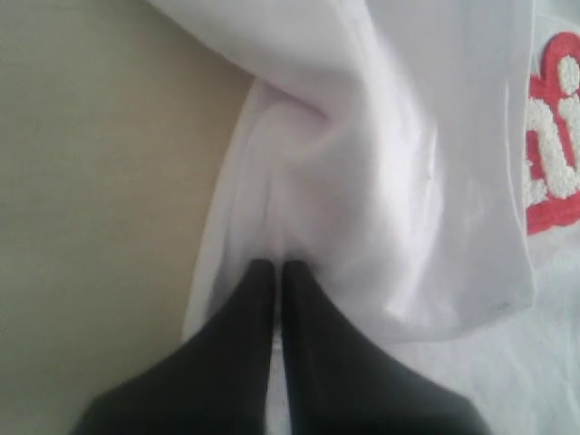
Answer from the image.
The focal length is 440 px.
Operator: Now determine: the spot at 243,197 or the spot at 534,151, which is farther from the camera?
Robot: the spot at 534,151
